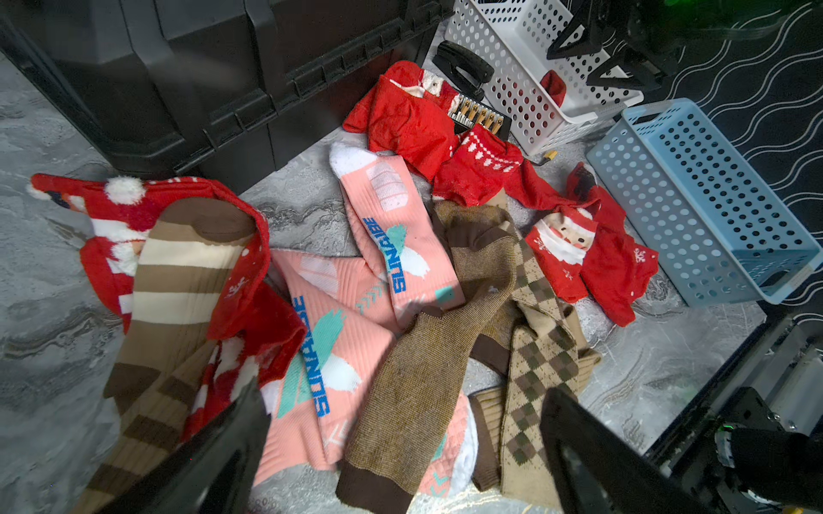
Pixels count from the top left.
Along the gripper's own axes, the brown sock at (395, 437) is offset from the fingertips by 0.8 centimeters left, 14.7 centimeters down and 7.8 centimeters forward.
